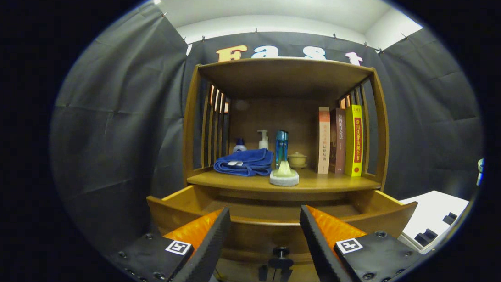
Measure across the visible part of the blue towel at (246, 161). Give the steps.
Physical span ≈ 19.0 cm
Edges: (214, 163), (271, 161)
Apparent span = √((271 − 214)² + (163 − 161)²) = 57 px
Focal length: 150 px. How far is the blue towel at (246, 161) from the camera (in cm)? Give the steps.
Distance = focal length × physical span ÷ apparent span = 150 × 19.0 ÷ 57 = 50.0 cm
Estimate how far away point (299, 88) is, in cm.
56.0
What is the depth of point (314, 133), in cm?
68.8
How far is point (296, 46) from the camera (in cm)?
113.8
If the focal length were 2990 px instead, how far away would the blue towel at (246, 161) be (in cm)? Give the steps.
Distance = focal length × physical span ÷ apparent span = 2990 × 19.0 ÷ 57 = 996.7 cm
